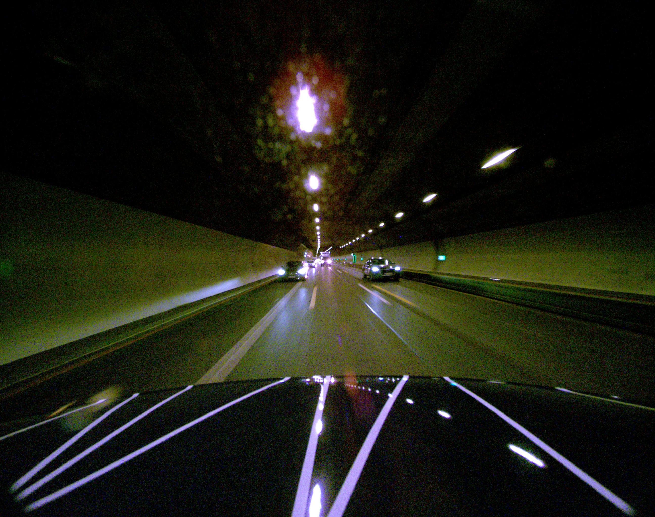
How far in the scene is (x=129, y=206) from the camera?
19.2 ft

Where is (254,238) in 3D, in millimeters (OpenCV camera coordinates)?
(-5342, -1636, 16637)

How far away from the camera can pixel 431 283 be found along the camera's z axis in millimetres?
12290

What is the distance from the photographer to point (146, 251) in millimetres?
6705

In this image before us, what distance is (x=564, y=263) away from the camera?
400 inches

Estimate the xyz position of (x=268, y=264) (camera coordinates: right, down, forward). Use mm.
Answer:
(-5692, 283, 21830)

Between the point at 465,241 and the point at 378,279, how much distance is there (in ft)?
22.7

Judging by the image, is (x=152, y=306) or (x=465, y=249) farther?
(x=465, y=249)

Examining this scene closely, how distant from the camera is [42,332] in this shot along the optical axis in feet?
13.2

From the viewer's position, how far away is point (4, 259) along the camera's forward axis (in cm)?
372

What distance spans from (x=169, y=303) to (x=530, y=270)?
631 inches

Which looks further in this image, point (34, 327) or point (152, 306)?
point (152, 306)

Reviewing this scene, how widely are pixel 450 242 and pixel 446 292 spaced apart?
10.2 meters

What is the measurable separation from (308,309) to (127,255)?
5227 millimetres

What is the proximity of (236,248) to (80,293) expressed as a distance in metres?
8.92

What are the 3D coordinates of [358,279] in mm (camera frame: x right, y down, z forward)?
(2363, 1422, 18208)

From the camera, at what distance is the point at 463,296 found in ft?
29.4

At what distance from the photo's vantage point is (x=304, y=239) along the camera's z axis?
3946cm

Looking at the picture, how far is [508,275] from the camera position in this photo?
13075 millimetres

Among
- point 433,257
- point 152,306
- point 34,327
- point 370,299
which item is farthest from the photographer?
point 433,257

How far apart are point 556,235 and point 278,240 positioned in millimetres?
21103

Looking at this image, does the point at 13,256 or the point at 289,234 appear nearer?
the point at 13,256

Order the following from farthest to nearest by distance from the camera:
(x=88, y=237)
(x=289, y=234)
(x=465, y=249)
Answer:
(x=289, y=234)
(x=465, y=249)
(x=88, y=237)
